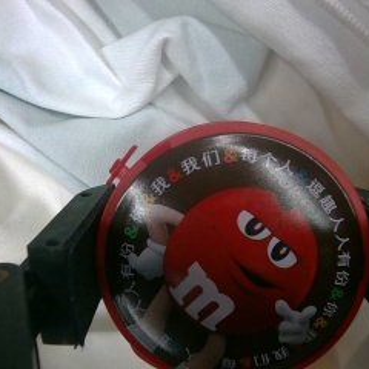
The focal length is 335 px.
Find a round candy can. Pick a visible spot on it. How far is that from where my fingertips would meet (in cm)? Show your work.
Where the fingertips would meet: pixel (222, 209), depth ≈ 11.2 cm
Round candy can: pixel (233, 249), depth ≈ 6.6 cm
Ahead = object depth − fingertip depth = 6.6 − 11.2 = -4.6 cm
Right of the fingertips ≈ -0.2 cm
Down from the fingertips ≈ 0.5 cm
Straight-line distance = √(ahead² + right² + down²) = √((-4.6)² + (-0.2)² + 0.5²) = 4.6 cm
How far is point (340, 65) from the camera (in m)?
0.105
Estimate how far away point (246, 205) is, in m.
0.066
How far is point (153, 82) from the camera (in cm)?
13.8
